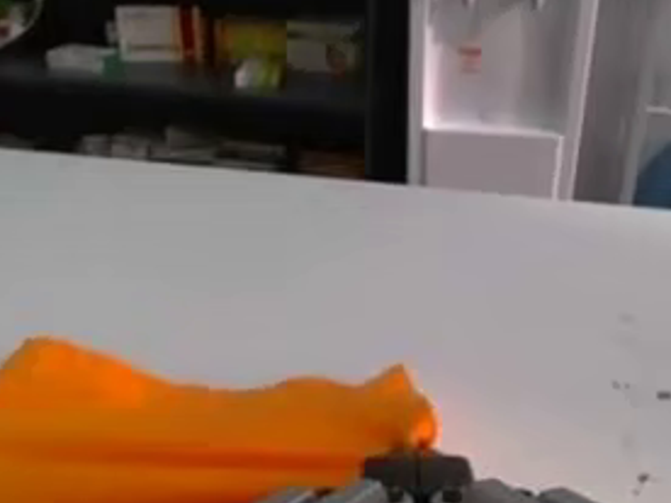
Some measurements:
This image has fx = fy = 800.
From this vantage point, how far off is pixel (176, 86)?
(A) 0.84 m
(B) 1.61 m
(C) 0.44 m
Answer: B
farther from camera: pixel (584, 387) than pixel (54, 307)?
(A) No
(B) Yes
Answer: A
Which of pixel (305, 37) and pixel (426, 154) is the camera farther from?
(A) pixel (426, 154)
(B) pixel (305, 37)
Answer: B
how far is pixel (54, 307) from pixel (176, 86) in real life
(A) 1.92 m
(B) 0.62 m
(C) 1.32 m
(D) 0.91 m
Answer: C
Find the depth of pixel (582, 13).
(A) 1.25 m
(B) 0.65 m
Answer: A
